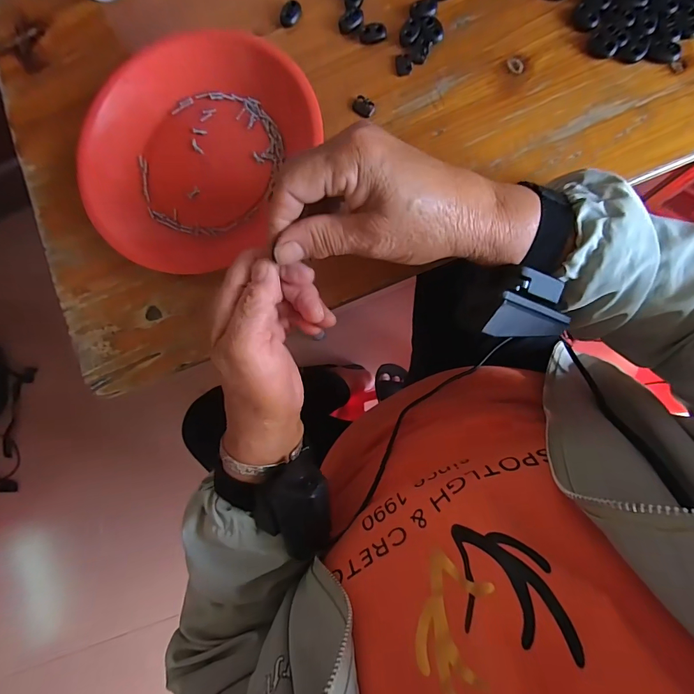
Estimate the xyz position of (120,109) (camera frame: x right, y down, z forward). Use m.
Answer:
(-0.186, -0.195, 0.322)

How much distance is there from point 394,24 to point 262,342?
29.0 cm

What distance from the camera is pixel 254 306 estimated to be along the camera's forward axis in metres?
0.23

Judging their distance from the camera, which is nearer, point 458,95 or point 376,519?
point 376,519

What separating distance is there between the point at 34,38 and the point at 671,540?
590 mm

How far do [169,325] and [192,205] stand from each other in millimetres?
101

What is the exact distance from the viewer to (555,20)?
0.31 meters

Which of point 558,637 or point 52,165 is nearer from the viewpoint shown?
point 558,637

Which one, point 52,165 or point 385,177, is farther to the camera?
point 52,165

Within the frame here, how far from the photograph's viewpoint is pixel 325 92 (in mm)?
323

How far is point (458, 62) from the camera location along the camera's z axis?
311 mm

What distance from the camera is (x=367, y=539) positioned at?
0.793ft

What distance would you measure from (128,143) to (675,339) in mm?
436

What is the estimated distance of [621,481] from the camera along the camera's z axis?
198 mm

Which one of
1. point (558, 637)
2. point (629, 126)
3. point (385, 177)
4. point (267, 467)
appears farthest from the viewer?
point (629, 126)

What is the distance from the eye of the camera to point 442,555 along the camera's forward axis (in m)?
0.21

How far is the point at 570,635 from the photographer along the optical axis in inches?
6.05

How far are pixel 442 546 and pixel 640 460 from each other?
0.12 meters

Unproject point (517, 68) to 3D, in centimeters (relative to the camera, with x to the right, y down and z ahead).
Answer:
(13.4, -21.8, 30.6)

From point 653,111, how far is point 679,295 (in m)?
0.16

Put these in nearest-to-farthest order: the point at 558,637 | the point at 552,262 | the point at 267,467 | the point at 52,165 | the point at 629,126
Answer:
the point at 558,637 < the point at 552,262 < the point at 267,467 < the point at 629,126 < the point at 52,165

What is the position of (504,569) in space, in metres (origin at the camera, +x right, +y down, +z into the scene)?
(0.071, 0.101, 0.173)

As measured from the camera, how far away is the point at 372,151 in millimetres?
193
